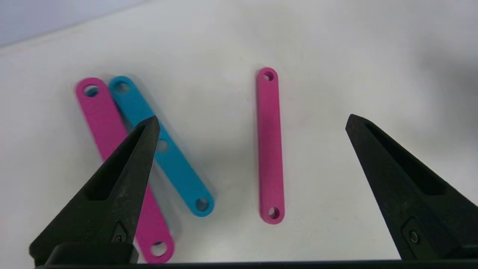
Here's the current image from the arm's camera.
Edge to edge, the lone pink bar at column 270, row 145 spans 0.020 m.
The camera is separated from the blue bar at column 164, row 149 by 0.174 m.
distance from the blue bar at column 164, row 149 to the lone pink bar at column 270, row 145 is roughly 0.082 m
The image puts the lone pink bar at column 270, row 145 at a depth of 0.194 m.
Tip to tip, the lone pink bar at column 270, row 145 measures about 0.129 m.
